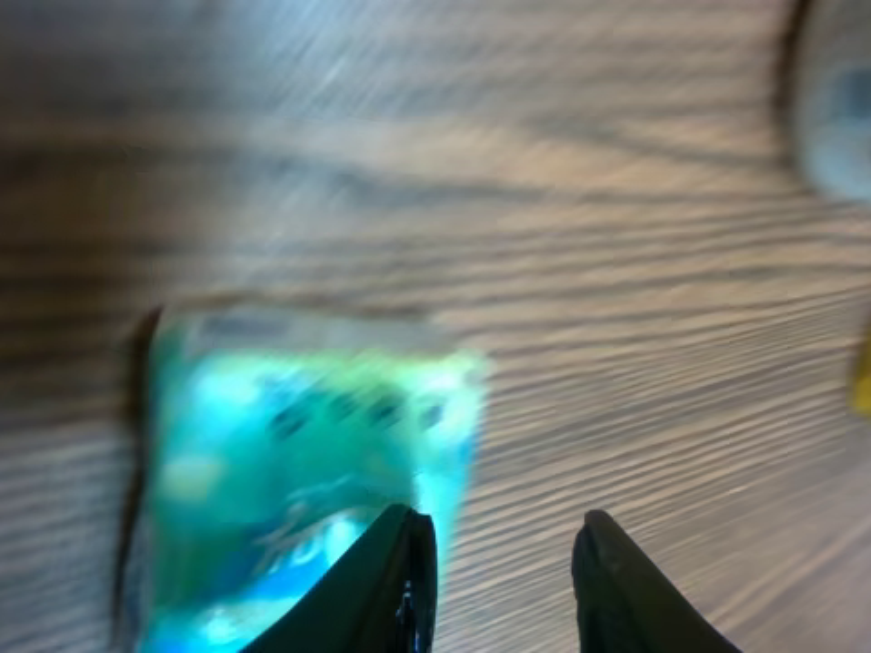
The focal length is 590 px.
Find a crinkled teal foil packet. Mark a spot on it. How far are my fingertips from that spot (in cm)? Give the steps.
Where the fingertips would meet: pixel (493, 536), depth ~ 9.5 cm
Crinkled teal foil packet: pixel (318, 405), depth ~ 8.9 cm
Forward = object depth - fingertip depth = 8.9 - 9.5 = -0.6 cm
Right of the fingertips ~ -2.6 cm
Down from the fingertips ~ -2.2 cm
Straight-line distance = sqrt(forward**2 + right**2 + down**2) = sqrt((-0.6)**2 + (-2.6)**2 + (-2.2)**2) = 3.5 cm
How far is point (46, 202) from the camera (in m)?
0.084
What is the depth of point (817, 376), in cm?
20.2
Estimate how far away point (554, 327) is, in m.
0.138
